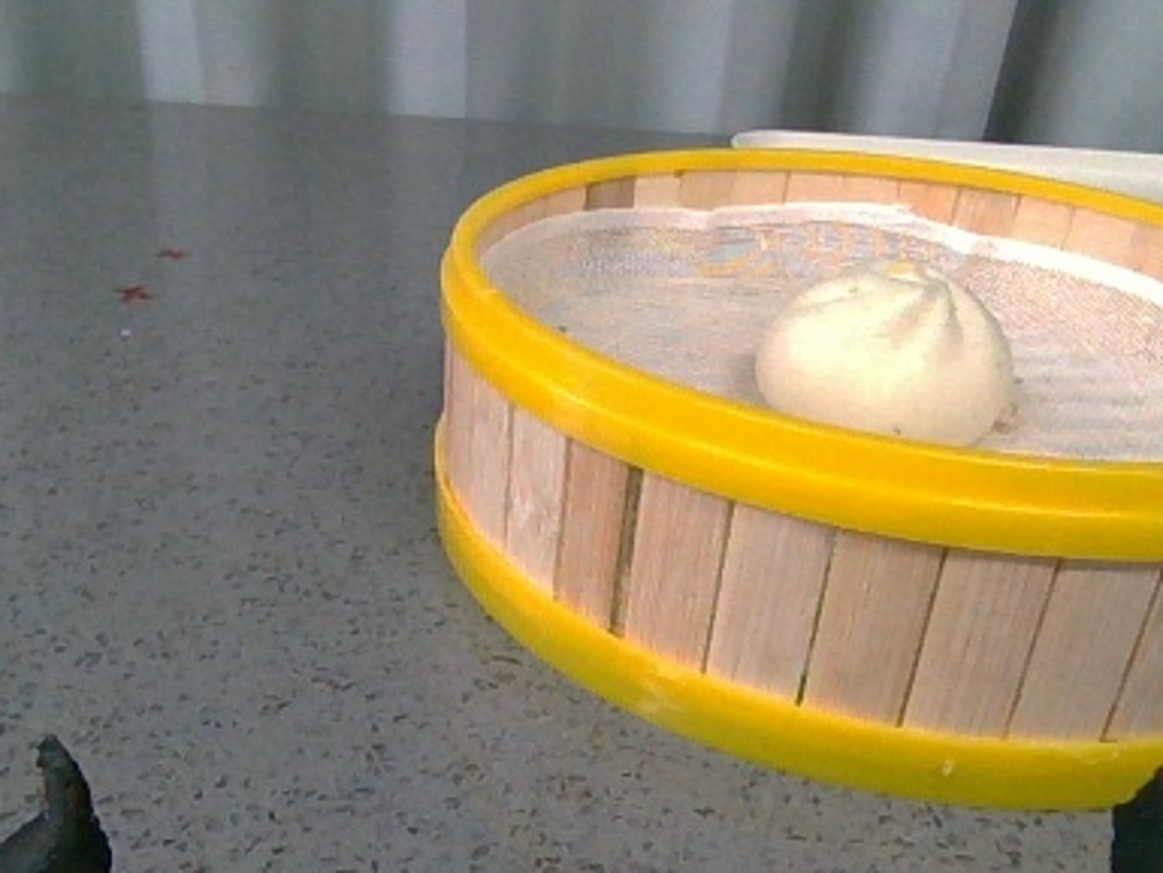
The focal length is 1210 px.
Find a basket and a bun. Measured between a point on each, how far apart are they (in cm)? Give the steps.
Basket: at (947, 614), depth ≈ 19.9 cm
Bun: at (886, 351), depth ≈ 26.3 cm
Difference in the image plane ≈ 5.7 cm
Depth difference = 26.3 - 19.9 = 6.4 cm
Total distance = √(difference in the image plane² + depth difference²) = √(5.7² + 6.4²) = 8.6 cm
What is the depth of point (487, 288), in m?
0.244
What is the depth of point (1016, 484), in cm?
18.6
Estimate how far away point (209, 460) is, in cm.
31.9
